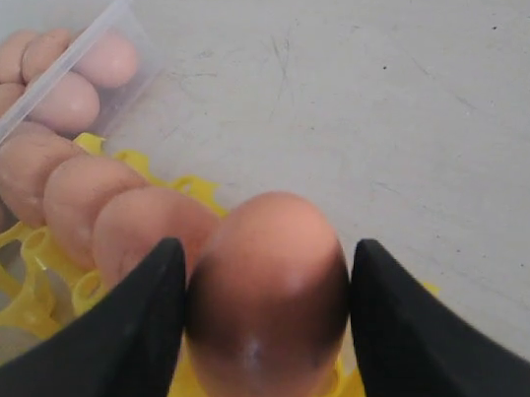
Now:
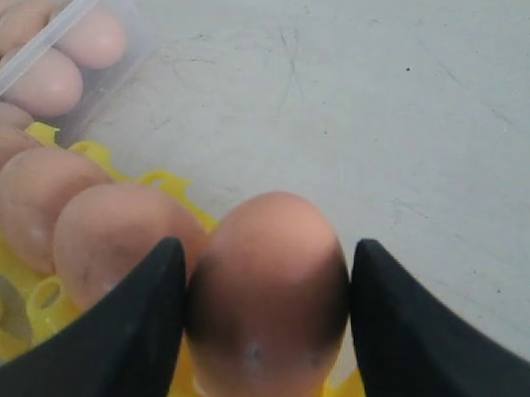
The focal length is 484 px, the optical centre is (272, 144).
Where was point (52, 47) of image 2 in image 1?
[70, 71]
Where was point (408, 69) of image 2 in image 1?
[385, 67]
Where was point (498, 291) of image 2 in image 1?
[459, 251]
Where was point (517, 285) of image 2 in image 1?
[475, 245]
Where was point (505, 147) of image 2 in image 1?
[468, 128]
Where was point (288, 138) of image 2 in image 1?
[280, 136]
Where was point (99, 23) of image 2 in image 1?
[110, 47]
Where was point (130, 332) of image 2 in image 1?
on the gripper
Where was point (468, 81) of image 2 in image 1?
[437, 74]
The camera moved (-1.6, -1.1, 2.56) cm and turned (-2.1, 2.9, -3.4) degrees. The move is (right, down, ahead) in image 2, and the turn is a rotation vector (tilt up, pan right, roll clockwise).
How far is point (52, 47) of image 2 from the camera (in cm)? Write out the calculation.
Match in image 1: (70, 71)
Lens distortion: small
With the camera's turn undone = (70, 71) rotated by (2.1, -2.9, 3.4) degrees = (45, 38)
Disparity in y = 38 - 47 = -9 px, too small to triangulate
Depth ~ 25.7 cm
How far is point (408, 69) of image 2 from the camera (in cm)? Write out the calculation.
Match in image 1: (385, 67)
Lens distortion: small
With the camera's turn undone = (385, 67) rotated by (2.1, -2.9, 3.4) degrees = (365, 56)
Disparity in x = 365 - 408 = -43 px
Pixels from centre = 365 - 272 = 93 px
Depth = (focal length * move right - pixels from centre * move ahead) / disparity = (484 * (-1.6) - 93 * 2.56) / (-43) = (-774.4 - 238.08) / (-43) = -1012.48 / (-43) = 23.5 cm
